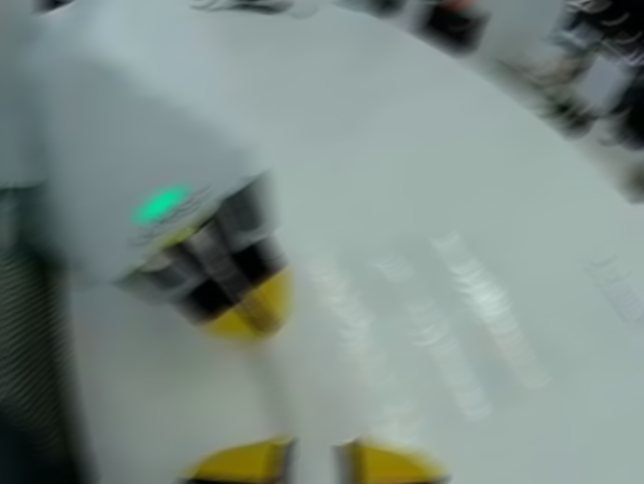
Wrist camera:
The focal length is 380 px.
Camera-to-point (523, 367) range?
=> ~26.6 centimetres
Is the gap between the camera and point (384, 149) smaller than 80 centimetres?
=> yes
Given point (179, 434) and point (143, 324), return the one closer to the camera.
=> point (179, 434)
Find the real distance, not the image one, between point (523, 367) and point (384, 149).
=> ~30.1 centimetres
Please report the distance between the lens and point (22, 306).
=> ~17.7 centimetres
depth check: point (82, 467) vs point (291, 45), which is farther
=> point (291, 45)
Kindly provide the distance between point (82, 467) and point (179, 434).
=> ~5.8 centimetres
